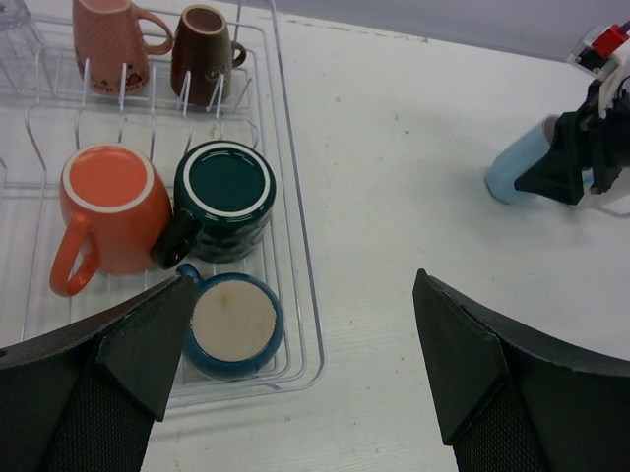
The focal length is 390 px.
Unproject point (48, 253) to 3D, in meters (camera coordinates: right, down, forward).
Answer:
(-0.248, 0.013, 0.345)

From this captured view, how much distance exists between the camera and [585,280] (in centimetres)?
52.2

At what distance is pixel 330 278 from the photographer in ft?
1.358

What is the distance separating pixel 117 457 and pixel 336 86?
52.1 cm

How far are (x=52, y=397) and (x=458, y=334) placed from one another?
9.3 cm

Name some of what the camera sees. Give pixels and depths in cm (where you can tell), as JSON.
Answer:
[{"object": "salmon pink cup", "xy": [109, 44], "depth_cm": 35.5}, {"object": "wire dish rack", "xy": [297, 258]}, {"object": "navy cup", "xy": [233, 325], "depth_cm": 28.4}, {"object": "dark green cup", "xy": [224, 192], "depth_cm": 30.2}, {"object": "clear glass", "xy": [15, 20]}, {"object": "orange cup", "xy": [106, 197], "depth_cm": 25.4}]

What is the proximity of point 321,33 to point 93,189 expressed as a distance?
44.8cm

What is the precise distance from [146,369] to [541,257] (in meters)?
0.535

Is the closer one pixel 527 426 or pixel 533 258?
pixel 527 426

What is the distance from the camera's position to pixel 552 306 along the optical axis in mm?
487

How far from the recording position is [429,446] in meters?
0.371

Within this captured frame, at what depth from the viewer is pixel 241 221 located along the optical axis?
29.9cm

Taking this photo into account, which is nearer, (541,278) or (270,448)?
(270,448)

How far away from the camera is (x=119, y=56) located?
36.7 centimetres

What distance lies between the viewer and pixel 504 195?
515 millimetres

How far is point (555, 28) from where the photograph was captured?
71.0 centimetres

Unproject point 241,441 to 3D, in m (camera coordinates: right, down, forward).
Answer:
(-0.068, 0.174, 0.327)

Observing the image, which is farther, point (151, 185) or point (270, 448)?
point (270, 448)
